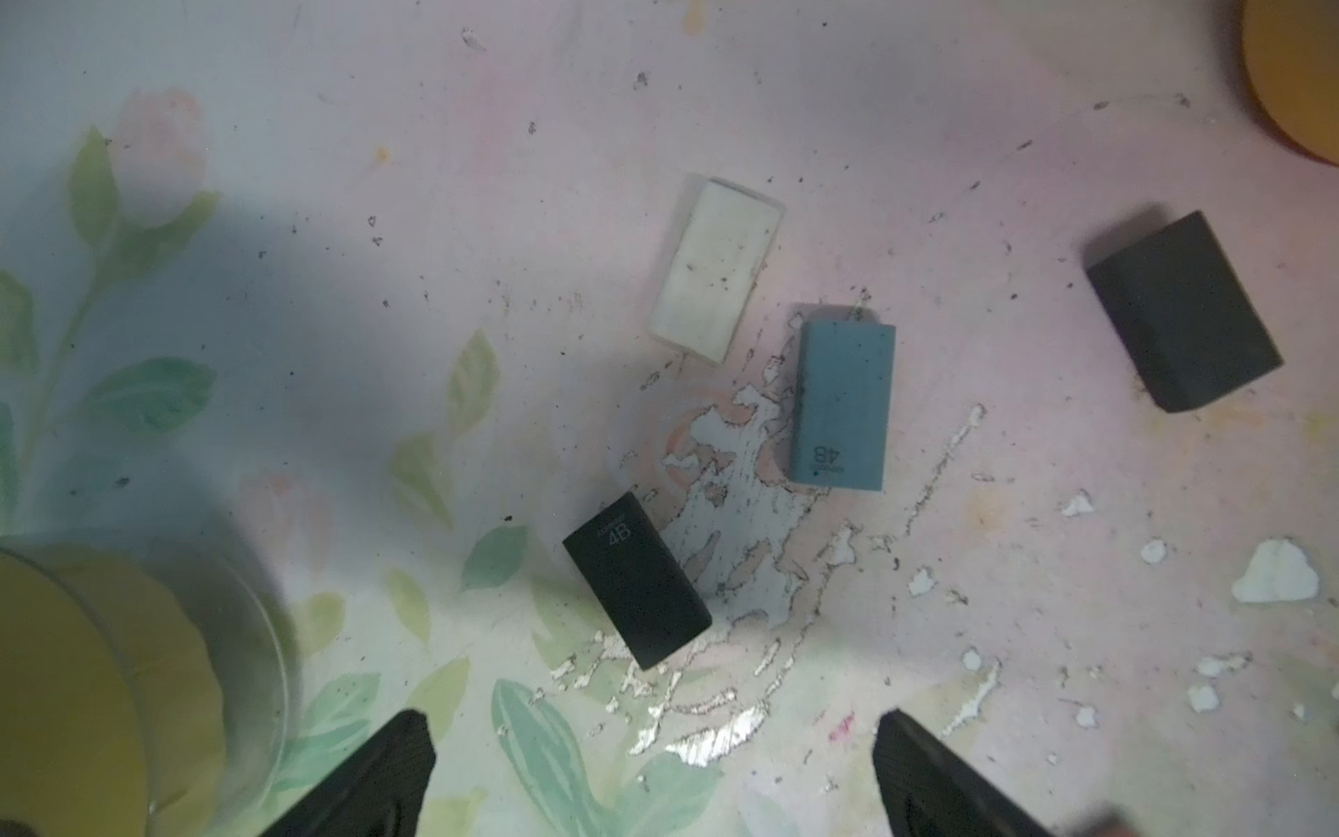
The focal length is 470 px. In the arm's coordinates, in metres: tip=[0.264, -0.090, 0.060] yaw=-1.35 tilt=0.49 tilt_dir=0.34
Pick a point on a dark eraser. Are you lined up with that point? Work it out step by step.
Dark eraser: at (639, 582)
Going straight down, the gripper lands at: (667, 627)
Gap right in the image ≈ -0.008 m
Gap up in the image ≈ 0.012 m
Image right, in the arm's axes = (cos(yaw), sin(yaw)) = (cos(-1.35), sin(-1.35)) = (0.219, -0.976)
Image up, in the arm's axes = (-sin(yaw), cos(yaw)) = (0.976, 0.219)
Move = gap right × image right + gap up × image up = -0.008 × (0.219, -0.976) + 0.012 × (0.976, 0.219) = (0.010, 0.010) m
Target = tip + move = (0.264, -0.090) + (0.010, 0.010) = (0.274, -0.080) m
Length of the move = √(0.010² + 0.010²) = 0.014 m
Lined up (within 0.02 m)? 0.014 < 0.02, so yes
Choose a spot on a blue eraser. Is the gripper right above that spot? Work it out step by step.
Blue eraser: at (844, 393)
Going straight down, the gripper lands at: (667, 627)
Gap right in the image ≈ 0.050 m
Gap up in the image ≈ 0.063 m
Image right, in the arm's axes = (cos(yaw), sin(yaw)) = (cos(-1.35), sin(-1.35)) = (0.219, -0.976)
Image up, in the arm's axes = (-sin(yaw), cos(yaw)) = (0.976, 0.219)
Move = gap right × image right + gap up × image up = 0.050 × (0.219, -0.976) + 0.063 × (0.976, 0.219) = (0.072, -0.035) m
Target = tip + move = (0.264, -0.090) + (0.072, -0.035) = (0.336, -0.125) m
Length of the move = √(0.072² + (-0.035)²) = 0.080 m
Lined up (within 0.02 m)? 0.080 ≥ 0.02, so no
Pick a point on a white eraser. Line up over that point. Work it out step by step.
White eraser: at (732, 222)
Going straight down, the gripper lands at: (667, 627)
Gap right in the image ≈ 0.019 m
Gap up in the image ≈ 0.109 m
Image right, in the arm's axes = (cos(yaw), sin(yaw)) = (cos(-1.35), sin(-1.35)) = (0.219, -0.976)
Image up, in the arm's axes = (-sin(yaw), cos(yaw)) = (0.976, 0.219)
Move = gap right × image right + gap up × image up = 0.019 × (0.219, -0.976) + 0.109 × (0.976, 0.219) = (0.111, 0.005) m
Target = tip + move = (0.264, -0.090) + (0.111, 0.005) = (0.375, -0.085) m
Length of the move = √(0.111² + 0.005²) = 0.111 m
Lined up before moving (within 0.02 m)? 0.111 ≥ 0.02, so no
